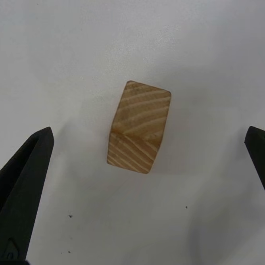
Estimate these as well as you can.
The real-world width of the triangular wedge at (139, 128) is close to 0.024 m.
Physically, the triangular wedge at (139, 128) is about 0.047 m in length.
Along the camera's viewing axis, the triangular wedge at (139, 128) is 0.120 m out.
